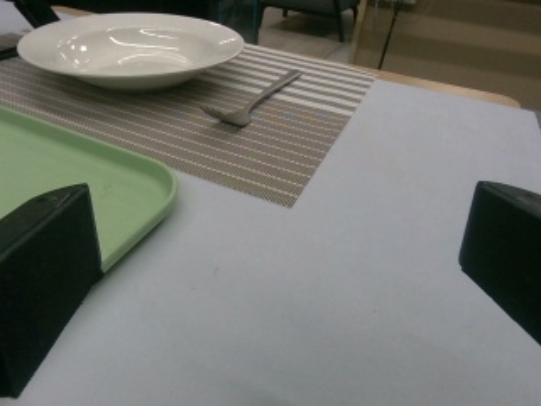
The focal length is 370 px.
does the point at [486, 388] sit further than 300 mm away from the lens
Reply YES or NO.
NO.
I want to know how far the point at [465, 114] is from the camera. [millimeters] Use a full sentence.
The z-distance from the camera to the point at [465, 114] is 368 mm.
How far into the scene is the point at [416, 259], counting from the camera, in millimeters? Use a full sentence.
The point at [416, 259] lies at roughly 202 mm from the camera.
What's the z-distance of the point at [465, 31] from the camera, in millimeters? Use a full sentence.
Seen from the camera, the point at [465, 31] lies at a depth of 1340 mm.
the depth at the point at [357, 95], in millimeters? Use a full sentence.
In camera coordinates, the point at [357, 95] has a depth of 384 mm.
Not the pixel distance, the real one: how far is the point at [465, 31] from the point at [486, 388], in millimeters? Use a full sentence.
Going straight from the point at [465, 31] to the point at [486, 388] covers 1506 mm.
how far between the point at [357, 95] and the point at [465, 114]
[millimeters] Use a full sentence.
Measured point to point, the point at [357, 95] and the point at [465, 114] are 105 mm apart.
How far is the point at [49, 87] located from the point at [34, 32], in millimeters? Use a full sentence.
The Euclidean distance from the point at [49, 87] to the point at [34, 32] measures 64 mm.
